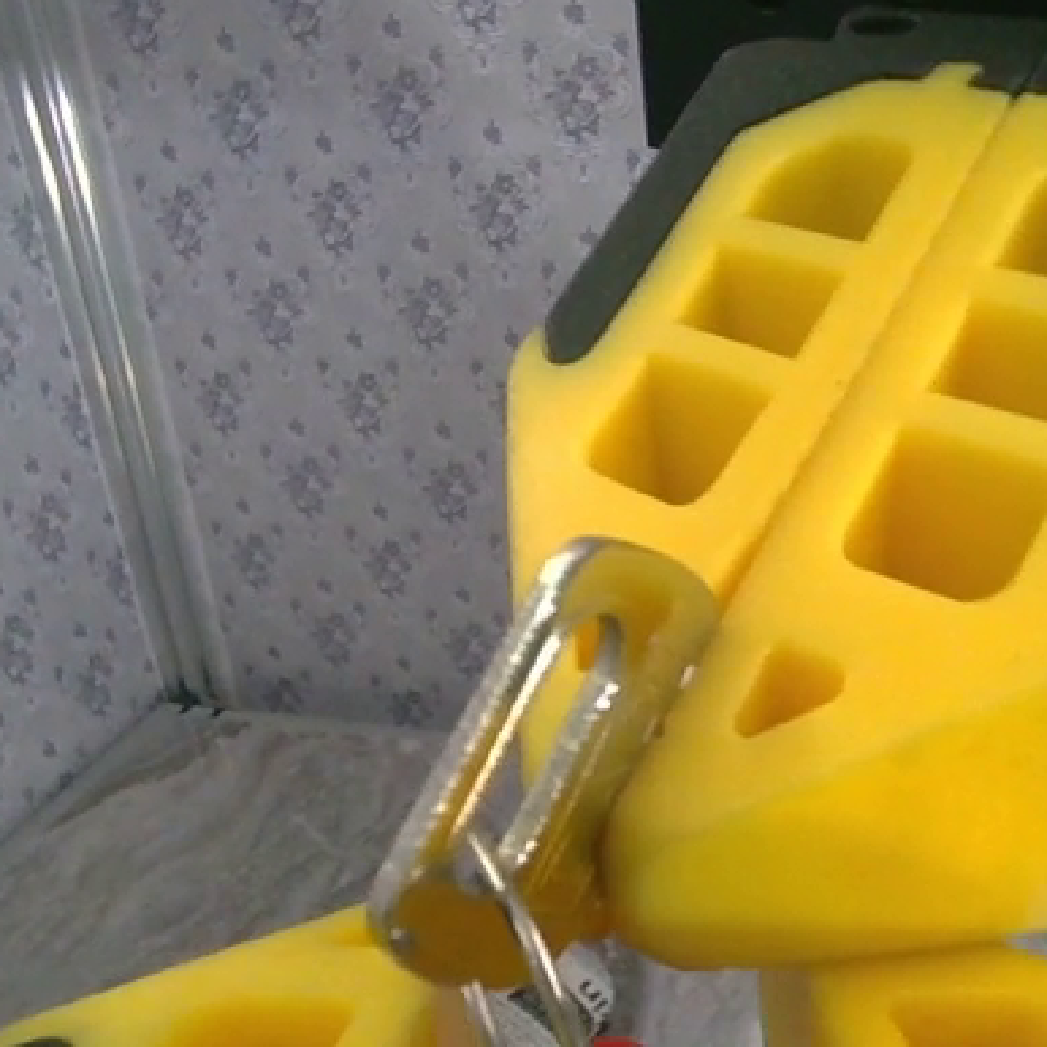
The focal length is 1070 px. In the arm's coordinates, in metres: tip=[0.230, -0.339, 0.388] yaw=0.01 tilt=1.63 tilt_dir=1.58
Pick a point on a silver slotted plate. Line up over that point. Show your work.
Silver slotted plate: pixel (633, 603)
Spot straight below the gripper: (622, 939)
Error right in the picture ≈ 0.004 m
Error up in the picture ≈ -0.022 m (as if seen from straight overhead; perspective puts the point's pixel above the landing spot)
Picture right, in the arm's axes = (cos(yaw), sin(yaw)) = (cos(0.01), sin(0.01)) = (1.000, 0.010)
Picture up, in the arm's axes = (-sin(yaw), cos(yaw)) = (-0.010, 1.000)
Move = error right × picture right + error up × picture up = 0.004 × (1.000, 0.010) + (-0.022) × (-0.010, 1.000) = (0.004, -0.022) m
Goal = tip + move = (0.230, -0.339) + (0.004, -0.022) = (0.234, -0.361) m
Length of the move = √(0.004² + (-0.022)²) = 0.022 m
Already lined up (within 0.02 m)? 0.022 ≥ 0.02, so no
